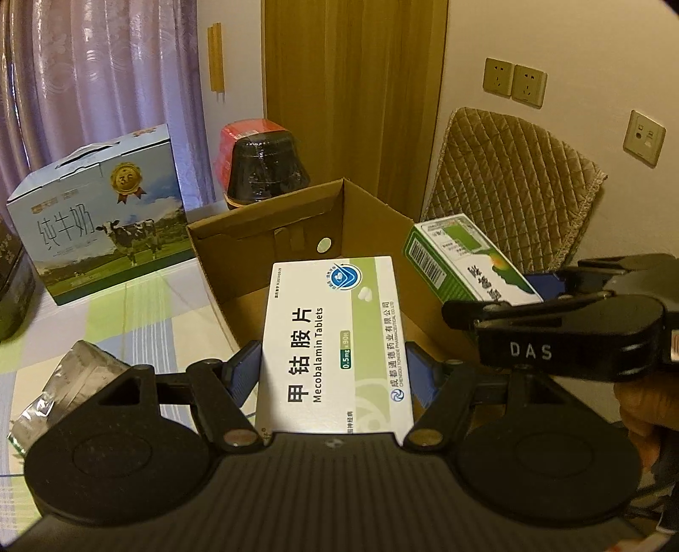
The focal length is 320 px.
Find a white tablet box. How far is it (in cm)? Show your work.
Pixel: (335, 344)
Edges: (262, 346), (404, 344)
Span in the image = √((404 − 262)² + (346 − 344)²) = 142 px
True span ≈ 6.7 cm
Depth = focal length × true span ÷ span in the image = 320 × 6.7 ÷ 142 = 15.1 cm
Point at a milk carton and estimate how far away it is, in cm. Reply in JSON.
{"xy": [98, 212], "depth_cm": 34.7}
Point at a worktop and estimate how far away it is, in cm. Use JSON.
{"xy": [140, 314], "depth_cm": 38.3}
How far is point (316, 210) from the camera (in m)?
0.402
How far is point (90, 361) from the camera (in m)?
0.270
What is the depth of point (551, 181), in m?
0.529
